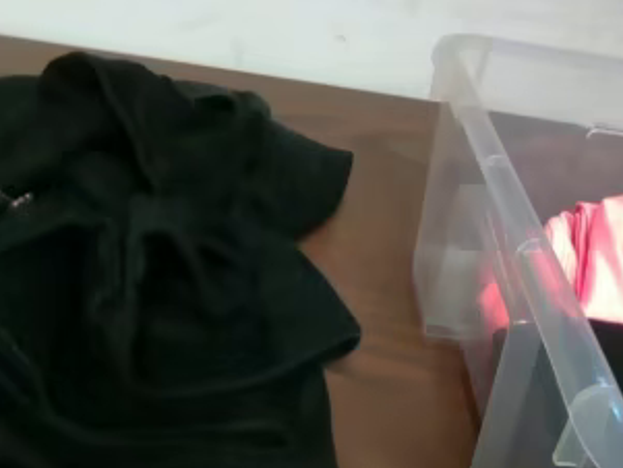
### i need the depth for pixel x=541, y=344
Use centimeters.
17.7 centimeters.

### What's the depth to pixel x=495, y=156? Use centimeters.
24.2 centimeters.

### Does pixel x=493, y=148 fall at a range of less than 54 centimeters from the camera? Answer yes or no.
Yes.

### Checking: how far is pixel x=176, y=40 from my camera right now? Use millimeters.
590 millimeters.

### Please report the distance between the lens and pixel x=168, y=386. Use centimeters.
27.2 centimeters.

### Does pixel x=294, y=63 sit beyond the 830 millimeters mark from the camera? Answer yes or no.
No.

